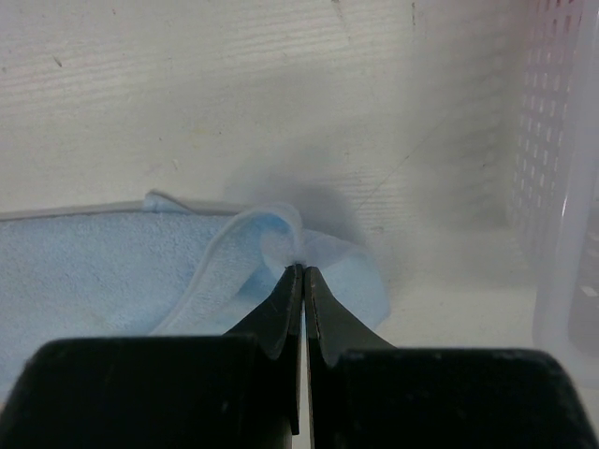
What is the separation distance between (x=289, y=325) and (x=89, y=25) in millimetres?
199

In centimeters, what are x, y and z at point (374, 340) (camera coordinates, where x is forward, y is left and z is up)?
(8.2, -1.5, -2.4)

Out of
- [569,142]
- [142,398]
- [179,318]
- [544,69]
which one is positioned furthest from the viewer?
[179,318]

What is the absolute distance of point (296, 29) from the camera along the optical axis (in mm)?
194

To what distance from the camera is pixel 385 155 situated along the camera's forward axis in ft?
0.727

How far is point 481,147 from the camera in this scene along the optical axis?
22.1 cm

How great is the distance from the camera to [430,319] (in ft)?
0.882

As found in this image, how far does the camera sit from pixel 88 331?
0.870ft

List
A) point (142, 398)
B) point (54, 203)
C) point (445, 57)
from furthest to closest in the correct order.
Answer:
point (54, 203) > point (445, 57) > point (142, 398)

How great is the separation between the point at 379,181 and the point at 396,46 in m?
0.076

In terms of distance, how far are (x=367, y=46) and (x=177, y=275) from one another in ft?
0.600

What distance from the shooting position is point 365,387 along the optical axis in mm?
32

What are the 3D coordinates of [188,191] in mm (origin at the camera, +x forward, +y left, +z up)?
(227, 73, 24)

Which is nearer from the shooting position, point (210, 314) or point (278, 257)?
point (278, 257)

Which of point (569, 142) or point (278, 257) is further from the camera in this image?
point (278, 257)

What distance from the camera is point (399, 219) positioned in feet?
0.780

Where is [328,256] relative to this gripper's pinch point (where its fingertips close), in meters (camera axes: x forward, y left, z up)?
(0.081, -0.014, 0.001)

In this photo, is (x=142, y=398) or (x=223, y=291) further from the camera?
(x=223, y=291)

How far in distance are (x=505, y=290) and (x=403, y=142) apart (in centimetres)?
13.4

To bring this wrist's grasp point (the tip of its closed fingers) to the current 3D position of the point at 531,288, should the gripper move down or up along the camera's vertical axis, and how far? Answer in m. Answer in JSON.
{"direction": "down", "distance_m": 0.024}

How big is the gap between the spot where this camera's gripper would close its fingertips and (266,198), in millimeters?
92

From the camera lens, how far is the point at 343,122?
213mm

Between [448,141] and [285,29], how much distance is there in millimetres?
113

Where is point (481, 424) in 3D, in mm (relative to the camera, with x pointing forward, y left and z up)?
(30, -14, -16)

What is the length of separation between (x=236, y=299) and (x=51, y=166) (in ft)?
0.462

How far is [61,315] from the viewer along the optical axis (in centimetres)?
26.1

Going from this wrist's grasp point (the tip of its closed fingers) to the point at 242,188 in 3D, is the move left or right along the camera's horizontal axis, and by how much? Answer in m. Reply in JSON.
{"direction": "left", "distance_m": 0.038}
